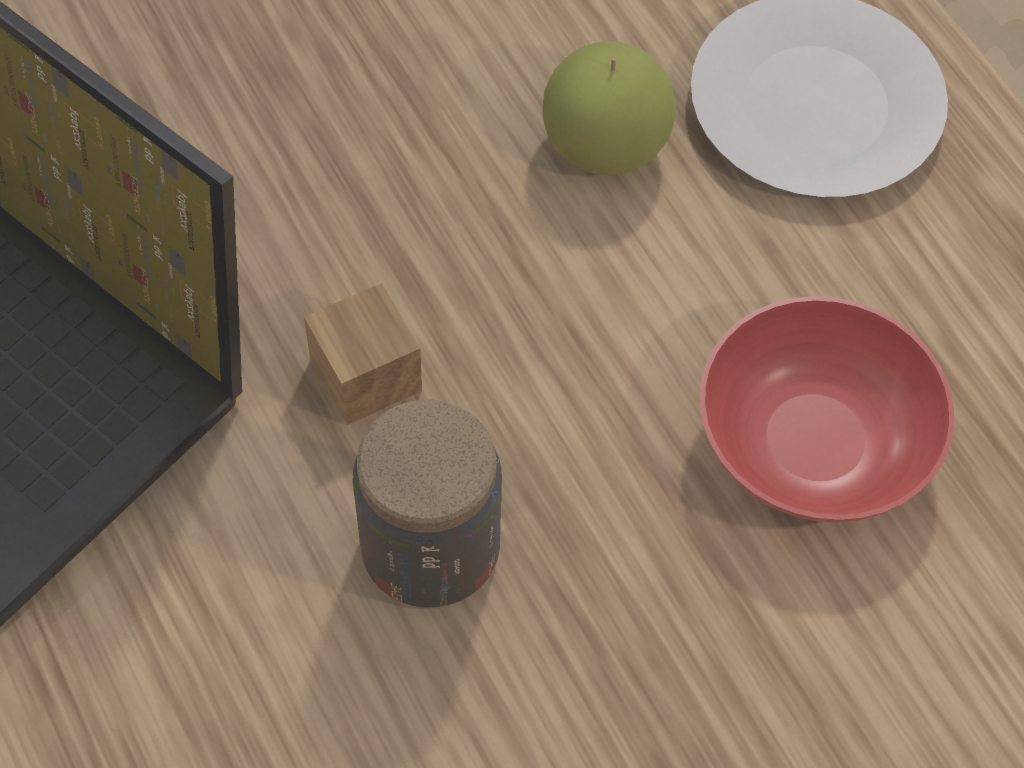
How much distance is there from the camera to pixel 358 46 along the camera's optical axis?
1.285 m

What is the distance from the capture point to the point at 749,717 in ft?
3.481

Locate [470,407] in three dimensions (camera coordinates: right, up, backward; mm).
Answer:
(-25, -14, -1153)

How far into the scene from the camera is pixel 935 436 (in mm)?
1113

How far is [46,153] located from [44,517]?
20.6 centimetres

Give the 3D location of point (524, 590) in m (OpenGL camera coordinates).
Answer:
(0.007, -0.116, -1.096)

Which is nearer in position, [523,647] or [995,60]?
[523,647]

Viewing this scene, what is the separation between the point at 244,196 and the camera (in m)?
1.224

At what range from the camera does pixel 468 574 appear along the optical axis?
1.060m

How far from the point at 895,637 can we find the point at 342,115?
48.3 centimetres

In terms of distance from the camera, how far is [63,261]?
1182mm

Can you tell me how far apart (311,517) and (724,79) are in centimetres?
40.2

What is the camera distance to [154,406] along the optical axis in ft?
3.722

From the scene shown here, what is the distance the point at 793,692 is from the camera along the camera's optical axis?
106.9 cm

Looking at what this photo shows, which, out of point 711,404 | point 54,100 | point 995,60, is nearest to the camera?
point 54,100

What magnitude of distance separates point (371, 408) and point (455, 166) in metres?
0.186

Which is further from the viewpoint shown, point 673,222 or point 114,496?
point 673,222
